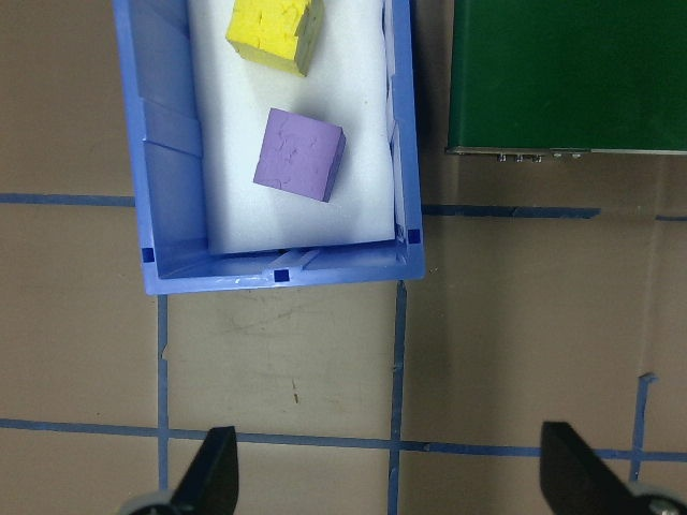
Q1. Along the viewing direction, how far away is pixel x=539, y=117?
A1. 404 mm

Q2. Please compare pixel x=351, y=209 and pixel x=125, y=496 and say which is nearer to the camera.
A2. pixel x=351, y=209

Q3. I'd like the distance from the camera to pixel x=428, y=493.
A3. 517 mm

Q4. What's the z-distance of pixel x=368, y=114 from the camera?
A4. 443 mm

